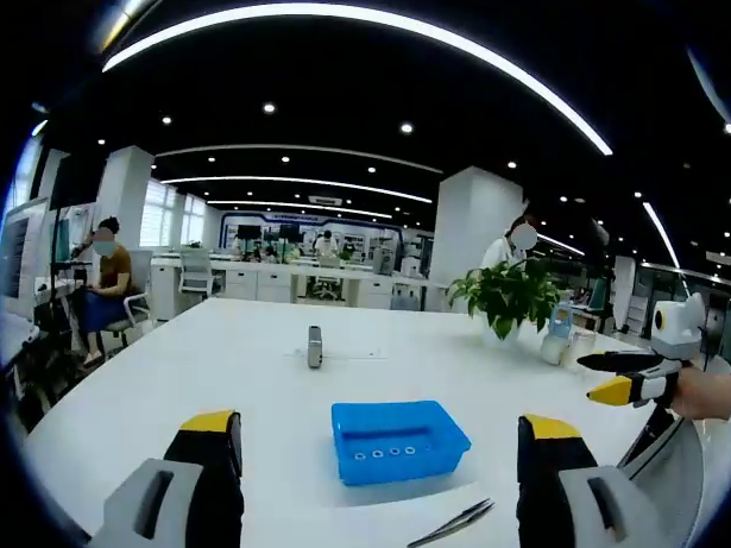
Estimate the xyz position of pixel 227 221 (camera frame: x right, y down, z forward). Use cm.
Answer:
(-332.7, -131.1, 529.9)

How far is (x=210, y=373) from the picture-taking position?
41.9 centimetres

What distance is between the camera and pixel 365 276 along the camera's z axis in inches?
115.24

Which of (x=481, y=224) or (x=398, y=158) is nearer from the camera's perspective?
(x=481, y=224)

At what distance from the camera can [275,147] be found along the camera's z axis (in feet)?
10.64

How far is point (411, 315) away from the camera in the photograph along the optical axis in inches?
45.89

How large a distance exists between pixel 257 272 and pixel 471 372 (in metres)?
2.48

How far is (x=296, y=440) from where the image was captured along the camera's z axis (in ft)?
0.96

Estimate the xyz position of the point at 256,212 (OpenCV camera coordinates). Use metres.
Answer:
(-2.558, -1.473, 5.342)

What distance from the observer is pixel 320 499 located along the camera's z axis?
7.50 inches

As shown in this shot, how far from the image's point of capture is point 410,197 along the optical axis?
492.5cm

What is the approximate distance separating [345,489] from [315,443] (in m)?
0.09

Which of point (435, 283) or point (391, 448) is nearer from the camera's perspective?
point (391, 448)

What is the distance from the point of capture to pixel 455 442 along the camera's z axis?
26.4cm

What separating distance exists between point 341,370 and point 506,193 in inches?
132.15

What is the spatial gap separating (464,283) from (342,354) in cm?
49.2

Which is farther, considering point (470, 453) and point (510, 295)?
point (510, 295)

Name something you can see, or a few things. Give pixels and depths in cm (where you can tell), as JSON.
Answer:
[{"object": "container", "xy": [398, 439], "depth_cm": 31.3}, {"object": "tweezers", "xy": [452, 526]}]
